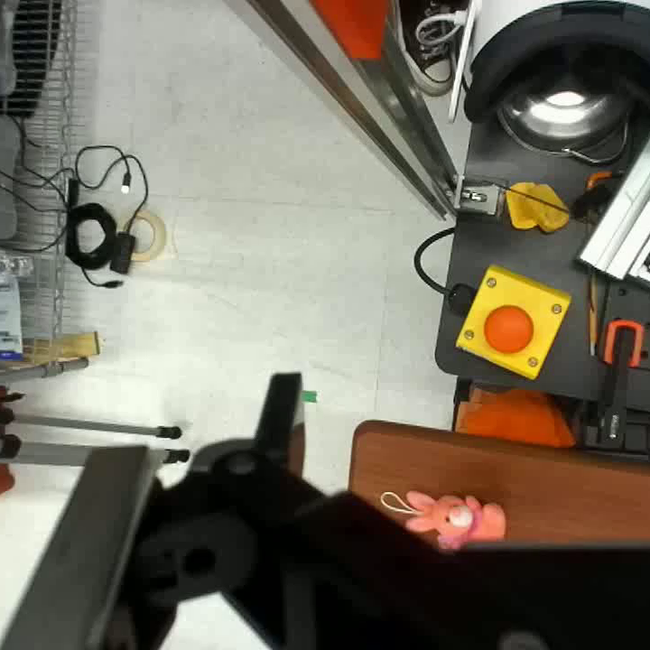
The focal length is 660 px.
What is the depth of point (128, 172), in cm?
148.8
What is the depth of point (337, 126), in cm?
136.8
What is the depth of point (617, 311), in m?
0.573
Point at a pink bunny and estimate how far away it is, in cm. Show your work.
Pixel: (464, 520)
Edges: (411, 518), (506, 526)
Size in pixels = sqrt((506 - 411)**2 + (526 - 518)**2) = 95 px
Real size ~ 8.6 cm
Distance = focal length * real size / size in pixels = 660 * 8.6 / 95 = 59.7 cm
